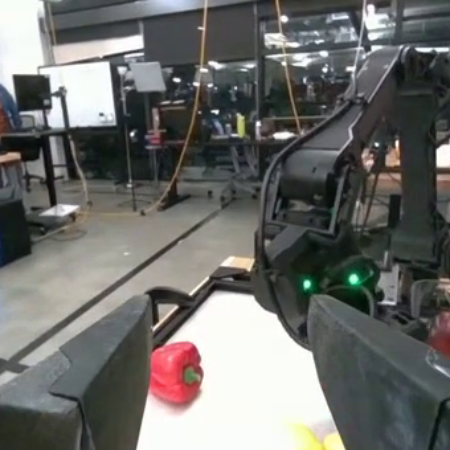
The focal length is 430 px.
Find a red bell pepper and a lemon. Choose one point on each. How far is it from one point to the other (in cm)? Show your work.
Red bell pepper: at (176, 358), depth ≈ 52.9 cm
Lemon: at (297, 448), depth ≈ 40.7 cm
Gap across the image ≈ 13.0 cm
Depth gap = 52.9 - 40.7 = 12.2 cm
Straight-line distance = √(gap across the image² + depth gap²) = √(13.0² + 12.2²) = 17.8 cm
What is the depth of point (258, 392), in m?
0.542
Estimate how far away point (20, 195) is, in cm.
351.3
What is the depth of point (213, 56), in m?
4.272
